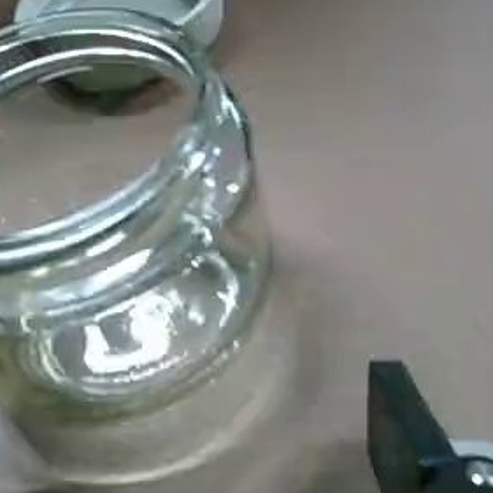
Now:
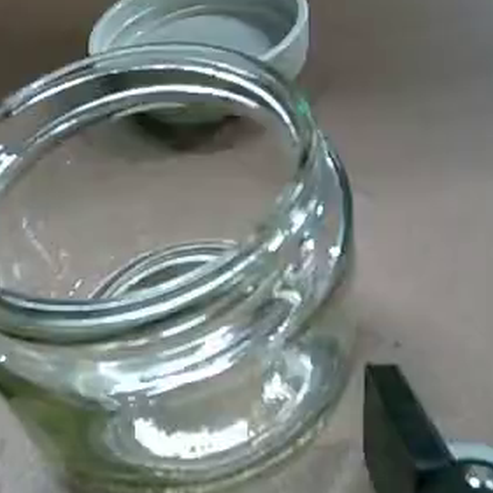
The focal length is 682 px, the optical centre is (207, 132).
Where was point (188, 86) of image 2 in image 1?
[106, 49]
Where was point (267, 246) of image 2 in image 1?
[171, 176]
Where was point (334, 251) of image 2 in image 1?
[238, 183]
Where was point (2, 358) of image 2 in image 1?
out of view
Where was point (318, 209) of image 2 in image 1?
[219, 145]
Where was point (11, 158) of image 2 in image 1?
out of view
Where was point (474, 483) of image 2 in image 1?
on the gripper
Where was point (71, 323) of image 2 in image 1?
out of view
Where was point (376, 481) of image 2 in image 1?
on the gripper
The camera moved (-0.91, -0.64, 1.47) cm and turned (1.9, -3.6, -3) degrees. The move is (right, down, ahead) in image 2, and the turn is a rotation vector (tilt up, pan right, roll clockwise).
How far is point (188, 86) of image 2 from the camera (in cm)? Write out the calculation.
In image 1: (106, 49)
Lens distortion: small
Without the rotation = (106, 49) rotated by (-1.9, 3.6, 3) degrees = (154, 68)
Parallax in x = 154 - 188 = -34 px
Pixels from centre = 154 - 207 = -53 px
Depth = (focal length * move right - pixels from centre * move ahead) / parallax = (682 * (-0.91) - (-53) * 1.47) / (-34) = (-620.62 - (-77.91)) / (-34) = -542.71 / (-34) = 16.0 cm
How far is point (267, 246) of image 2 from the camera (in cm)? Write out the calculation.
In image 1: (171, 176)
Lens distortion: small
Without the rotation = (171, 176) rotated by (-1.9, 3.6, 3) degrees = (211, 198)
Parallax in x = 211 - 267 = -56 px
Pixels from centre = 211 - 207 = 4 px
Depth = (focal length * move right - pixels from centre * move ahead) / parallax = (682 * (-0.91) - 4 * 1.47) / (-56) = (-620.62 - 5.88) / (-56) = -626.5 / (-56) = 11.2 cm
